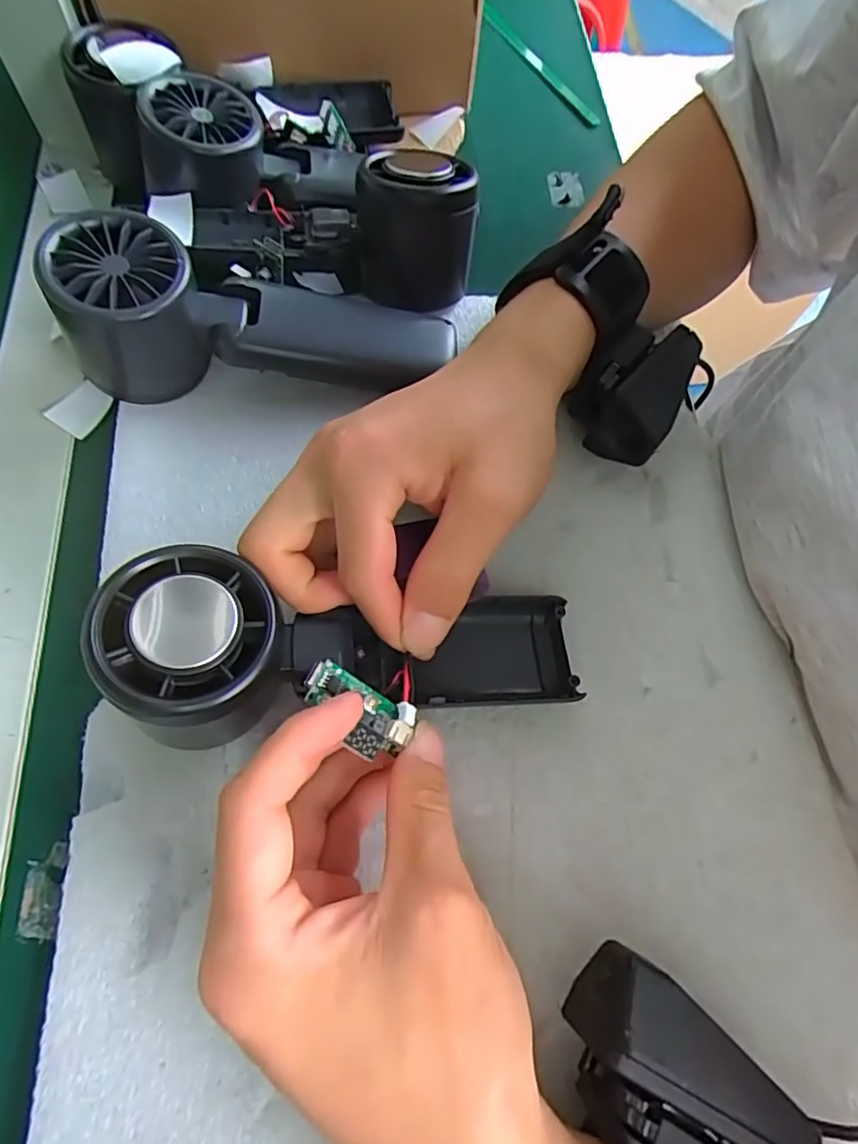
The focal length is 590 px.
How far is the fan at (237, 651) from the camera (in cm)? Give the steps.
Opposite edges: (82, 661), (561, 598)
True size: about 16.4 cm
Apparent size = sqrt((561 - 82)^2 + (661 - 598)^2) = 483 px
Distance from the camera = focal length * true size / apparent size = 590 * 16.4 / 483 = 20.0 cm
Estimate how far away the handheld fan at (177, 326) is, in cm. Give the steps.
Opposite edges: (42, 234), (437, 369)
True size: about 18.4 cm
Apparent size = sqrt((437 - 42)^2 + (369 - 234)^2) = 417 px
Distance from the camera = focal length * true size / apparent size = 590 * 18.4 / 417 = 26.0 cm
